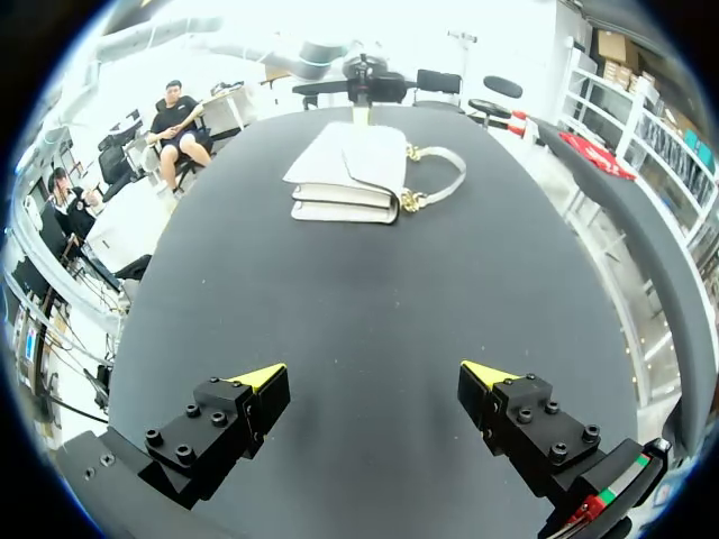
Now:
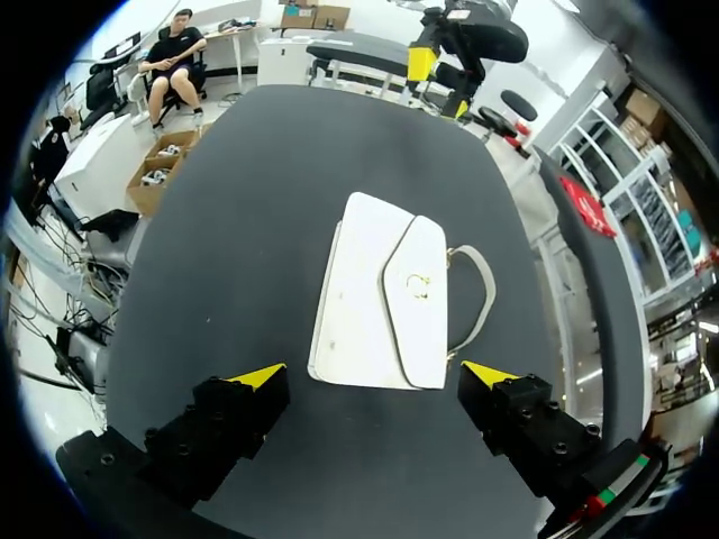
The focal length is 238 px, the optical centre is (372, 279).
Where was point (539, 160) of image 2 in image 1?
[536, 125]
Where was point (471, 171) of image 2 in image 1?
[456, 137]
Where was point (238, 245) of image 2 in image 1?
[233, 227]
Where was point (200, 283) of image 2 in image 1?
[199, 261]
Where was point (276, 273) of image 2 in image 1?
[263, 238]
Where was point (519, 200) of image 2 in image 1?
[539, 183]
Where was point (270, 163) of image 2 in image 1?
[262, 169]
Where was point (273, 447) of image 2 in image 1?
hidden
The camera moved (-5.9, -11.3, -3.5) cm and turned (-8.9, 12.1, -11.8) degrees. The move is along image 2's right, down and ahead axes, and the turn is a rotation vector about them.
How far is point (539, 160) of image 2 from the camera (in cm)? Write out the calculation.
In image 1: (536, 125)
Lens distortion: too large to triangulate
Depth: about 85.0 cm
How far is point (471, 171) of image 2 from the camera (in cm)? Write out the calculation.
In image 1: (456, 137)
Lens distortion: too large to triangulate
Depth: about 47.9 cm
